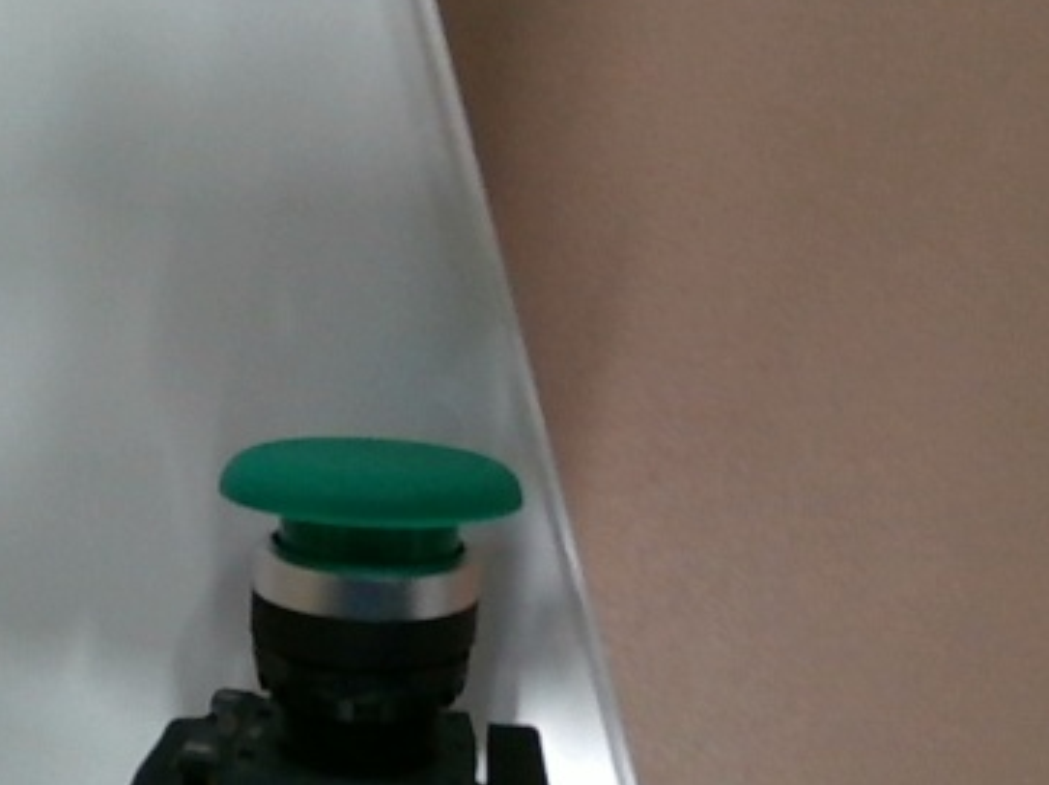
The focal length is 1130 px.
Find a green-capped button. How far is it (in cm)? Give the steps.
Position in the image: (363, 502)
Edge pixels: (223, 493), (509, 513)
Size in pixels = √((509 − 223)² + (513 − 493)²) = 287 px
True size ≈ 3.6 cm
Distance = focal length × true size ÷ size in pixels = 1130 × 3.6 ÷ 287 = 14.2 cm
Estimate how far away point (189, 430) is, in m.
0.20
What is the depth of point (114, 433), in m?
0.20
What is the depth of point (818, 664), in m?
0.25
